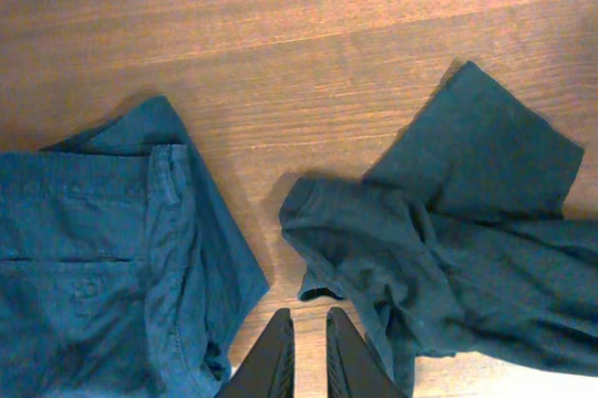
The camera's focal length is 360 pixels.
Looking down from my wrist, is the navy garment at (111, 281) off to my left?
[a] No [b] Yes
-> b
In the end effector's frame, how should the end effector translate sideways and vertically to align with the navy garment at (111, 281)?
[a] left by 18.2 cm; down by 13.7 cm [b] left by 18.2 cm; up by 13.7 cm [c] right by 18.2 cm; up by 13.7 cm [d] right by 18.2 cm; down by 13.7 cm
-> a
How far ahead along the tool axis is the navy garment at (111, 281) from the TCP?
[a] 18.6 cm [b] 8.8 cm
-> a
